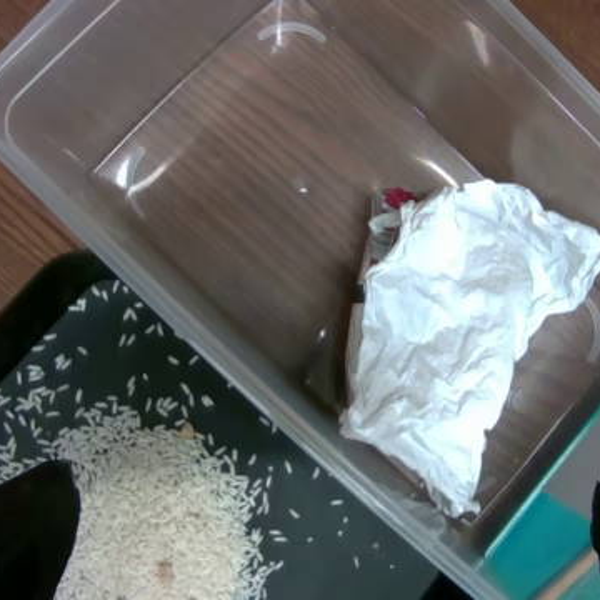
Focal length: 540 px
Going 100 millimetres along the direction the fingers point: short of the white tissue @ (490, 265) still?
Yes

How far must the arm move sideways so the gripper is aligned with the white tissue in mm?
78 millimetres right

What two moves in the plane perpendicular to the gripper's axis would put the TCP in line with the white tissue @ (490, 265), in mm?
78 millimetres right, 33 millimetres down

